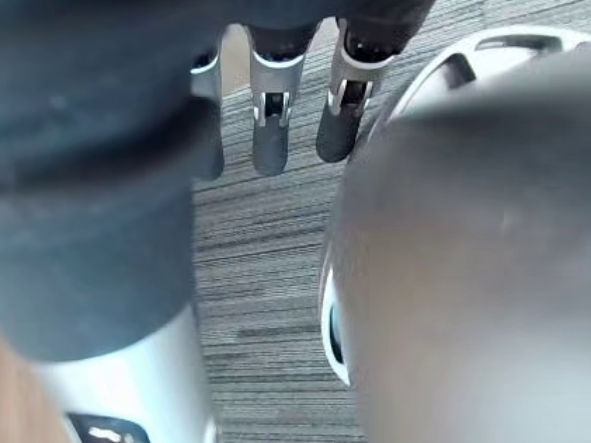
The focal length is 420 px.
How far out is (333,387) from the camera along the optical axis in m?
0.61

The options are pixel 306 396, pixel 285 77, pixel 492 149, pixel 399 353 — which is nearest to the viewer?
pixel 399 353

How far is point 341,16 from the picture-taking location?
0.08 meters

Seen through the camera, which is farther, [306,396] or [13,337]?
[306,396]

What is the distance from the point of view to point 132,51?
1.60 inches

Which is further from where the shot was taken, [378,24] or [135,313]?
[378,24]

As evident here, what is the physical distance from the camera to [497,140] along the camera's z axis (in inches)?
4.27

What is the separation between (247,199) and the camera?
676 mm

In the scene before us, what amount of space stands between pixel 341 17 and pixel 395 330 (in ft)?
0.18

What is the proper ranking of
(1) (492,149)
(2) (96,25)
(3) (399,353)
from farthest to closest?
(1) (492,149) > (3) (399,353) > (2) (96,25)

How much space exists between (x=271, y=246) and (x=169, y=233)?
2.004 feet

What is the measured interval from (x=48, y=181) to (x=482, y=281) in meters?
0.08

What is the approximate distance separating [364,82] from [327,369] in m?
0.52

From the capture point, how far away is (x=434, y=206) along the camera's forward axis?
4.31 inches

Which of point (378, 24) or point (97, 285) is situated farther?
point (378, 24)

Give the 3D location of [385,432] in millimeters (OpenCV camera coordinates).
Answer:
(15, 37, 74)

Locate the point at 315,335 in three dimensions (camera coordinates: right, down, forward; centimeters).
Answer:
(2.8, 16.7, 62.4)

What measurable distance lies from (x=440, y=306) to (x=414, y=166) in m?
0.06

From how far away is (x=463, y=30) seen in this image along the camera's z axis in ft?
2.07

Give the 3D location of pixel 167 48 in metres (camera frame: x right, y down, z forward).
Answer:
(-0.013, -0.018, 0.044)

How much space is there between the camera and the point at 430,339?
0.07m

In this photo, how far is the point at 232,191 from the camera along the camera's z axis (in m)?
0.68
